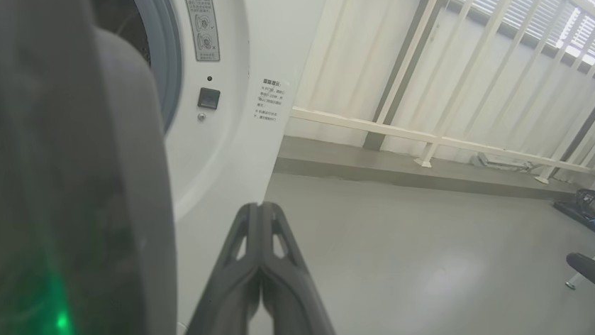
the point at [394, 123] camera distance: 1.52 meters
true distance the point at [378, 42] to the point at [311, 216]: 0.71 meters
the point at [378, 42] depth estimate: 1.31 meters
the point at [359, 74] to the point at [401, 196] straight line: 0.51 meters
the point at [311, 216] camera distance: 1.08 meters
